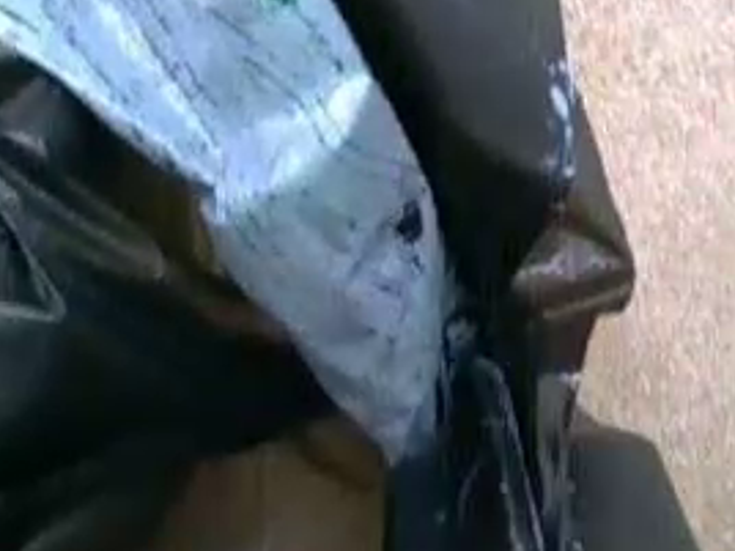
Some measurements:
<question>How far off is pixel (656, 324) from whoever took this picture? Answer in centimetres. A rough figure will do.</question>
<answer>~38cm</answer>
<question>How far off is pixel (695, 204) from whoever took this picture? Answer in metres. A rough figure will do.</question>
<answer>~0.40m</answer>
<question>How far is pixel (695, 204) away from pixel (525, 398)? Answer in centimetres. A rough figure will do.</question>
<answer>~31cm</answer>
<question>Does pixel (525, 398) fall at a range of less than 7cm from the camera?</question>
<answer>no</answer>
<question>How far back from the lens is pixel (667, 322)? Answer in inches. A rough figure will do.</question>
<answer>~15in</answer>
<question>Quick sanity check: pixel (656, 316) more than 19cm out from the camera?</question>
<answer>yes</answer>
